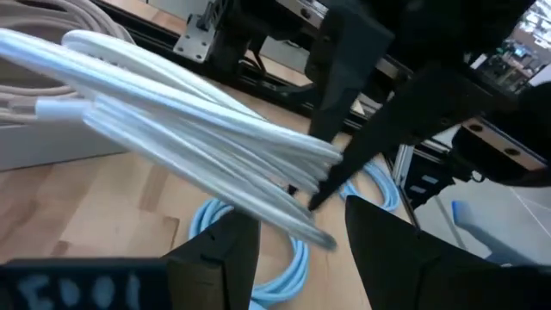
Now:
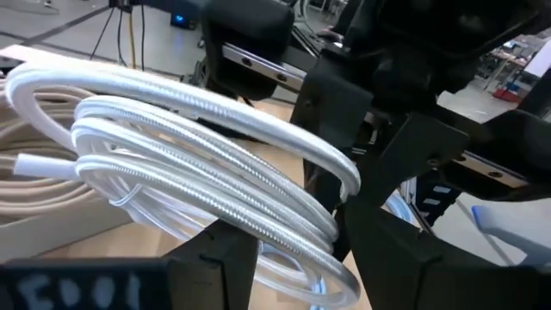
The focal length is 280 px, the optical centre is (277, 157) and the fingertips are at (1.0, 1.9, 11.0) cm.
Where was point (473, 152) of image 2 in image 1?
[491, 123]
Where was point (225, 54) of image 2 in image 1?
out of view
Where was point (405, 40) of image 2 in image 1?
out of view
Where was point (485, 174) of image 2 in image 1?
[500, 150]
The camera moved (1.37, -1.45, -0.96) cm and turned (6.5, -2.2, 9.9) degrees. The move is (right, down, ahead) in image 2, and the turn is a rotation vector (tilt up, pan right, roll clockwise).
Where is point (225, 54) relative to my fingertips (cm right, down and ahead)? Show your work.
In image 1: out of view, so can't triangulate
Depth by eye ≈ 14.7 cm
Right of the camera = (x - centre x) * depth / focal length = (225 - 277) * 14.7 / 280 = -2.7 cm
Down from the camera = (y - centre y) * depth / focal length = (54 - 157) * 14.7 / 280 = -5.4 cm
From the fingertips = (right, down, depth) - fingertips = (-2.7, -5.4, 14.7) - (1.0, 1.9, 11.0) = (-3.7, -7.3, 3.7) cm
Between the fingers? no
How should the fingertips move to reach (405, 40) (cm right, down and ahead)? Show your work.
In image 1: out of view, so can't triangulate
Depth by eye ≈ 12.7 cm
Right of the camera = (x - centre x) * depth / focal length = (405 - 277) * 12.7 / 280 = 5.8 cm
Down from the camera = (y - centre y) * depth / focal length = (40 - 157) * 12.7 / 280 = -5.3 cm
From the fingertips = (right, down, depth) - fingertips = (5.8, -5.3, 12.7) - (1.0, 1.9, 11.0) = (4.8, -7.2, 1.7) cm
Between the fingers? no
